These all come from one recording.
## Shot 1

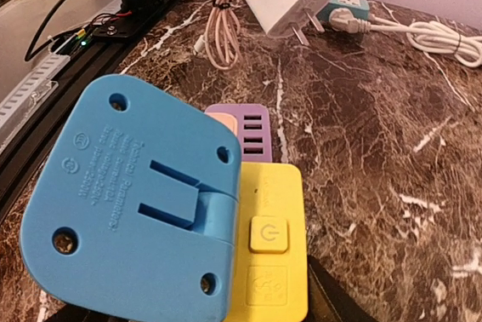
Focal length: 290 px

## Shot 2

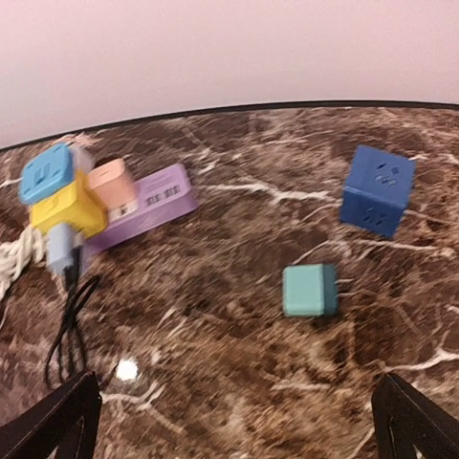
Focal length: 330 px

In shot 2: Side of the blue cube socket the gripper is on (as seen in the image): left
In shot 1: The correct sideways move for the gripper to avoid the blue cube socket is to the right.
